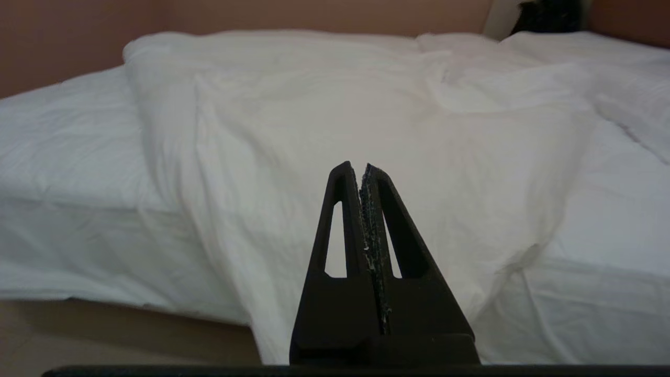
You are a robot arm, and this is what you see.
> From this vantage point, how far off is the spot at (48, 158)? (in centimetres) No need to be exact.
62 cm
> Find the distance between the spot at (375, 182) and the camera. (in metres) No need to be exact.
0.13 m
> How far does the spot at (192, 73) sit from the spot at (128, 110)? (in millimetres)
185 mm
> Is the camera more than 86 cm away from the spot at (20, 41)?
Yep
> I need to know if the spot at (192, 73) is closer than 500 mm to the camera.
Nope
